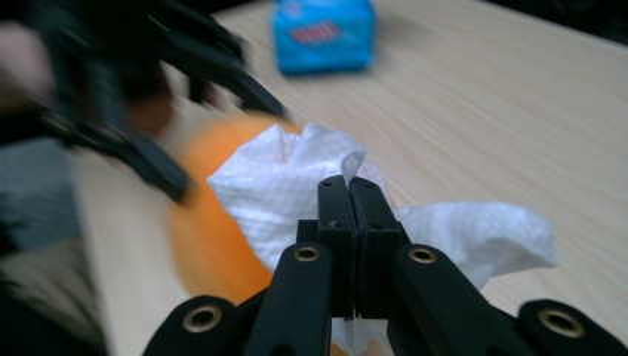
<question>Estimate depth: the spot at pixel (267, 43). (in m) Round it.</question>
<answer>0.45</answer>
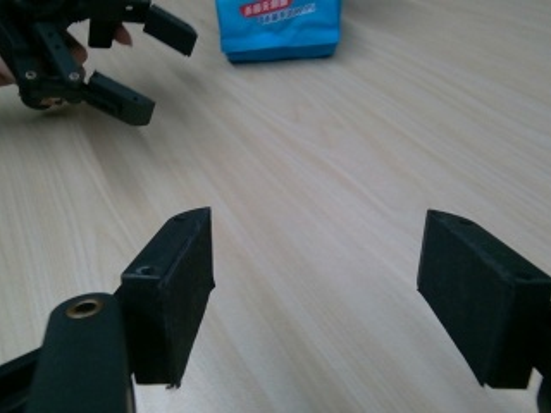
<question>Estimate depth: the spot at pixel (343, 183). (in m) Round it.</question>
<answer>0.25</answer>
